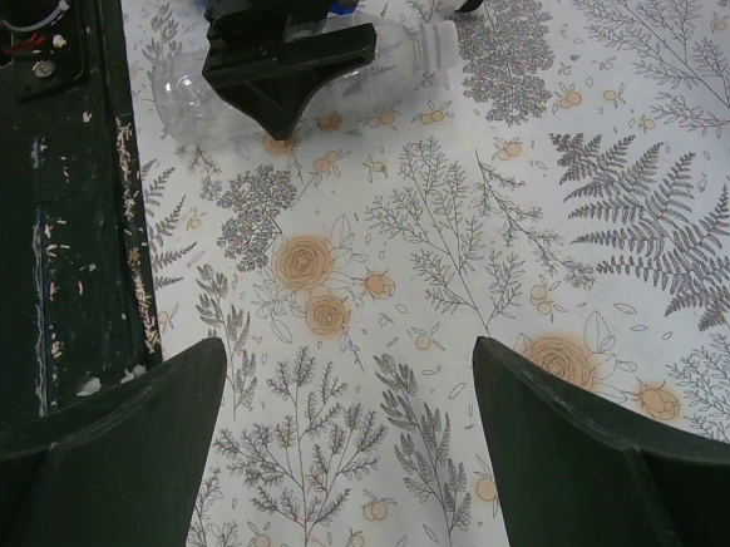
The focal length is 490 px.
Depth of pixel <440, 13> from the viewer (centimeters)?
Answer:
about 40.1 centimeters
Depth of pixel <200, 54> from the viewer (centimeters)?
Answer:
about 36.9 centimeters
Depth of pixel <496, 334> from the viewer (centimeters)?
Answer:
about 29.8 centimeters
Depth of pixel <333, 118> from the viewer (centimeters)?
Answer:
about 37.7 centimeters
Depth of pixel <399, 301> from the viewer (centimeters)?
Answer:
about 31.4 centimeters
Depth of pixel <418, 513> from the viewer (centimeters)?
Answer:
about 26.7 centimeters
